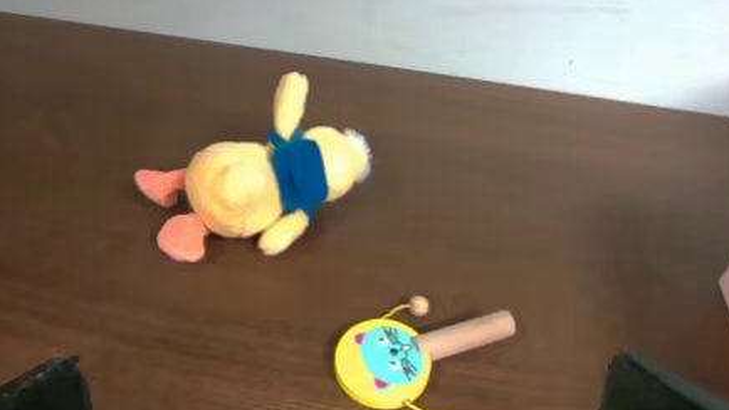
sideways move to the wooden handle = Right by 5.2 cm.
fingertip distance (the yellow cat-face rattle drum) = 19.5 cm.
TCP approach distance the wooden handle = 15.7 cm.
